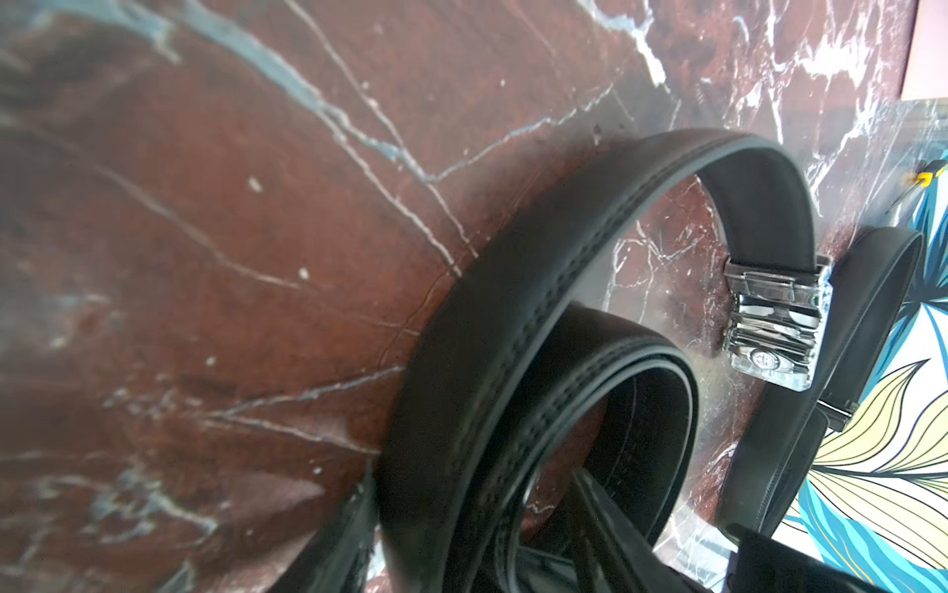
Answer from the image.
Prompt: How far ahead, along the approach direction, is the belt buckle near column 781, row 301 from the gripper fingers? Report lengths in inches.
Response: 4.0 inches in the pointing direction.

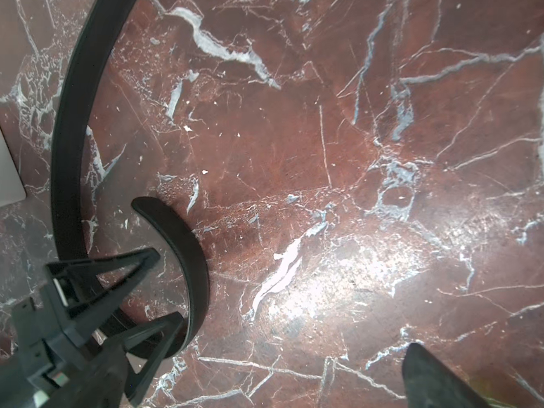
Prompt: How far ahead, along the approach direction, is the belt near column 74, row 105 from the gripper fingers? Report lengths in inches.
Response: 9.2 inches in the pointing direction.

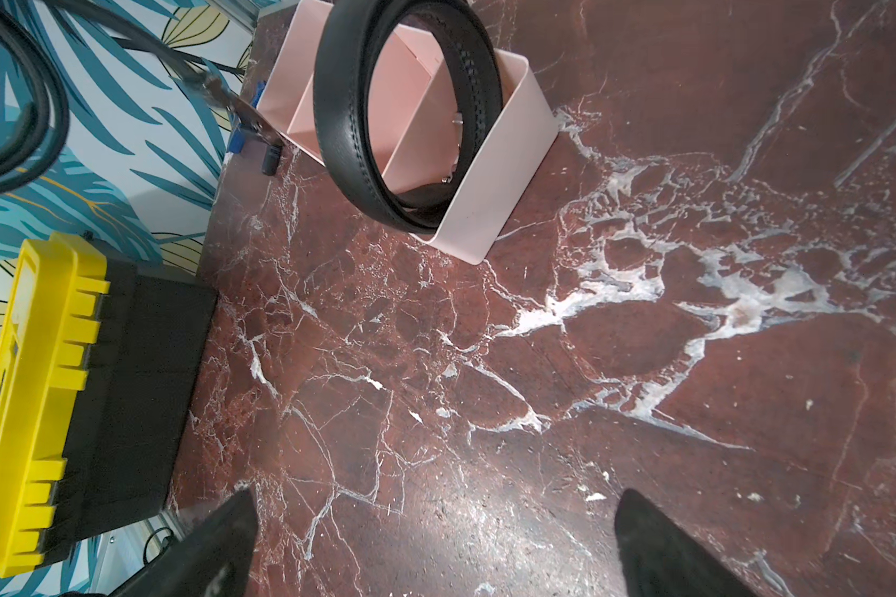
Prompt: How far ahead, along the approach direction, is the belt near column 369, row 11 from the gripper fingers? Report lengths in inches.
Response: 5.3 inches in the pointing direction.

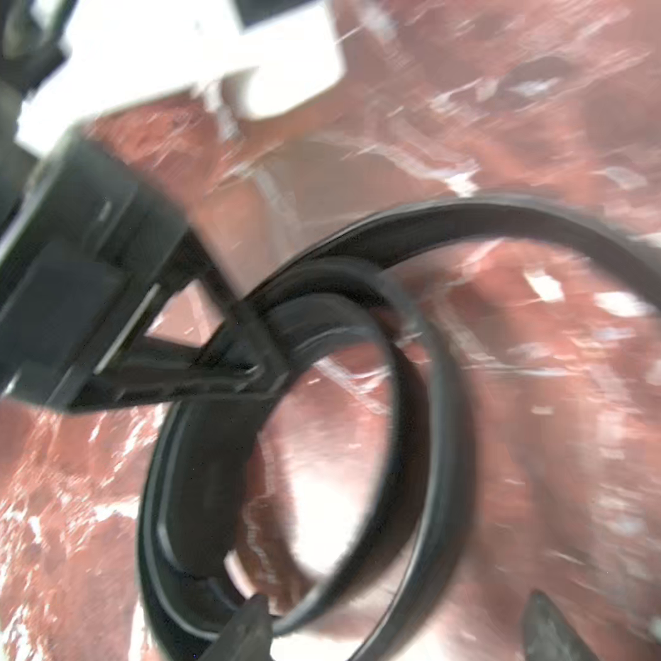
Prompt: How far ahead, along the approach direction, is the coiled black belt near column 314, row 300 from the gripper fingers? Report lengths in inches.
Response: 3.9 inches in the pointing direction.

